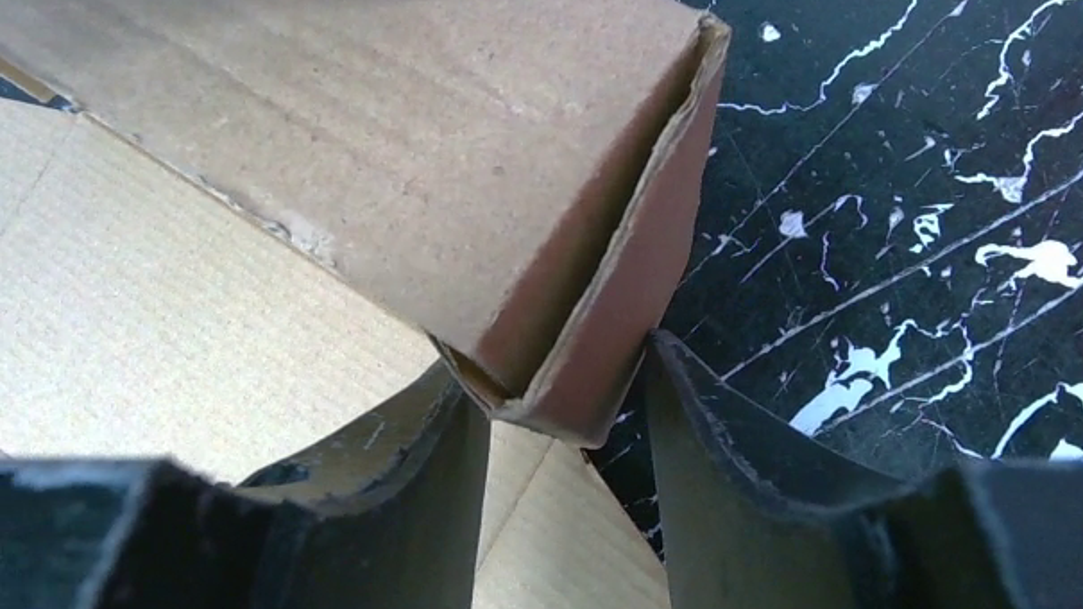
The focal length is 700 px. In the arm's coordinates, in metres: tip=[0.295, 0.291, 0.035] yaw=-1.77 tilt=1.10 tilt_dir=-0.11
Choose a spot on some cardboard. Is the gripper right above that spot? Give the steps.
Cardboard: at (475, 137)
Going straight down, the gripper lands at: (571, 351)
Gap right in the image ≈ 0.005 m, after correcting for the viewing angle (in raw pixels, the point is left of the landing spot)
Gap up in the image ≈ 0.016 m
Image right, in the arm's axes = (cos(yaw), sin(yaw)) = (cos(-1.77), sin(-1.77)) = (-0.198, -0.980)
Image up, in the arm's axes = (-sin(yaw), cos(yaw)) = (0.980, -0.198)
Move = gap right × image right + gap up × image up = 0.005 × (-0.198, -0.980) + 0.016 × (0.980, -0.198) = (0.015, -0.008) m
Target = tip + move = (0.295, 0.291) + (0.015, -0.008) = (0.310, 0.283) m
Distance to move = √(0.015² + (-0.008)²) = 0.017 m
Lined up (within 0.02 m)? 0.017 < 0.02, so yes
